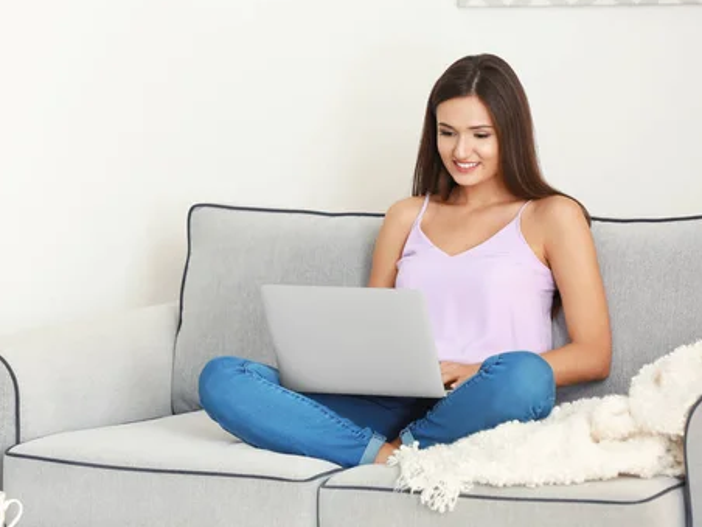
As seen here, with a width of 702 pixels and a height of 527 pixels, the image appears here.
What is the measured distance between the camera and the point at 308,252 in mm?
4774

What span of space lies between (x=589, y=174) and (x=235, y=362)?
4.67 feet

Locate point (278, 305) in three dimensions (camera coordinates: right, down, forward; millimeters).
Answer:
(-124, 72, 3978)

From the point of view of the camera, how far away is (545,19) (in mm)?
5279

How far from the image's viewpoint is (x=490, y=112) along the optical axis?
458cm

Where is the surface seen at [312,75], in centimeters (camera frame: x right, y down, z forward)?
(-9, -45, 550)

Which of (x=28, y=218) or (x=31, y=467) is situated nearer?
(x=31, y=467)

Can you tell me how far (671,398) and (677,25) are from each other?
5.55ft

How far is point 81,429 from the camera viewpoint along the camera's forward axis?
4.40 m

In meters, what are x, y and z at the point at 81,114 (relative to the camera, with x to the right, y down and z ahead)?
(-0.66, -0.37, 5.69)

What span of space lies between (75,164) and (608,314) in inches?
70.3

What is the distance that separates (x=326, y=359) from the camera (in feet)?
13.1

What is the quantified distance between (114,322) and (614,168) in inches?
49.8

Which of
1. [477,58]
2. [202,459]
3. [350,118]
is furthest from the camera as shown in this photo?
[350,118]

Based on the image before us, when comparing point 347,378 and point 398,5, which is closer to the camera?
point 347,378

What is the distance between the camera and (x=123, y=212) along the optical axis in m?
5.71

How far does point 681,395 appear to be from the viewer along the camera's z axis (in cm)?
369

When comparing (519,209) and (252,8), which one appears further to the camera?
(252,8)

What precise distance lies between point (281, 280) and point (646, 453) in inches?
52.5

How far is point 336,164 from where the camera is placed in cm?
552

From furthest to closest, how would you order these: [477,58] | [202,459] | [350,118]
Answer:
[350,118]
[477,58]
[202,459]

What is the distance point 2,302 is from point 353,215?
1.27 m

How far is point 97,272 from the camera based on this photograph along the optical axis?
5.74 metres
